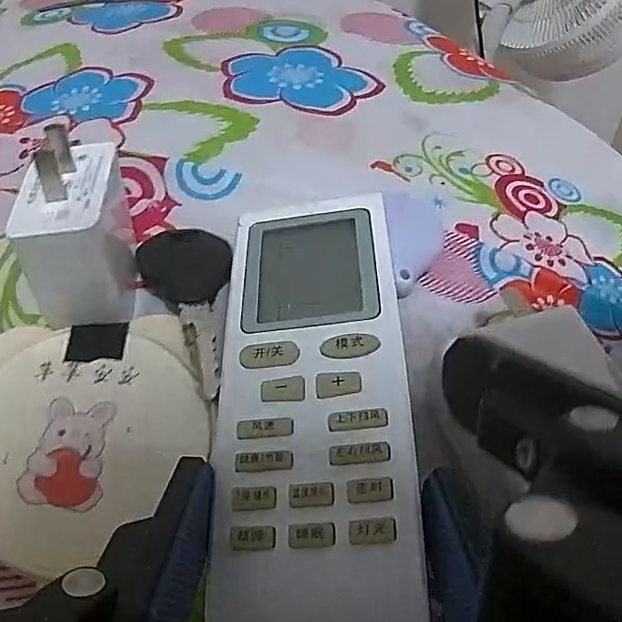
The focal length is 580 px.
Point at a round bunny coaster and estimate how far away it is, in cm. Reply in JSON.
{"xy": [64, 452], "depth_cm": 13.3}
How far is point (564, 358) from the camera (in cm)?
13.6
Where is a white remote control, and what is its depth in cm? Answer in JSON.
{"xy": [314, 558], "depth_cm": 10.1}
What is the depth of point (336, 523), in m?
0.104
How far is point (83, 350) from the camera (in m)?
0.153
